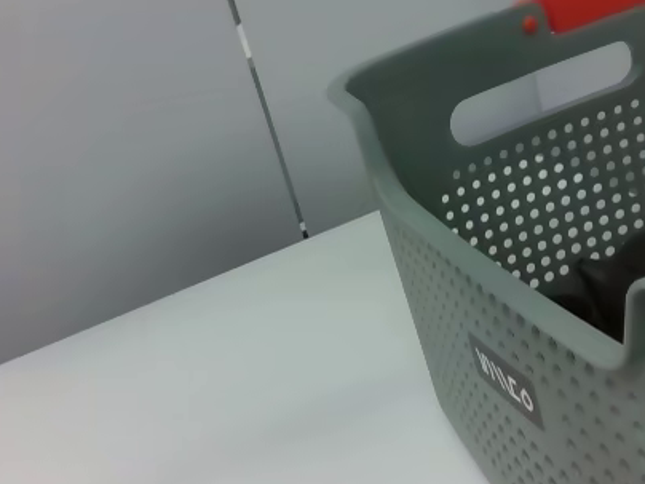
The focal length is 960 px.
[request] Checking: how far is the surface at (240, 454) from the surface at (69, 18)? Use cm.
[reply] Around 43 cm
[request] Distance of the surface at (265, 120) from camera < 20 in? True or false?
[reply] False
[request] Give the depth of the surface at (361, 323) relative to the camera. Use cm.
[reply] Around 65 cm
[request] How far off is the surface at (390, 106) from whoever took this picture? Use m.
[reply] Around 0.50 m
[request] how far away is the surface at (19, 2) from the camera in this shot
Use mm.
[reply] Around 804 mm
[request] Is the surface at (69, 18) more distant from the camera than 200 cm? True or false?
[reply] False
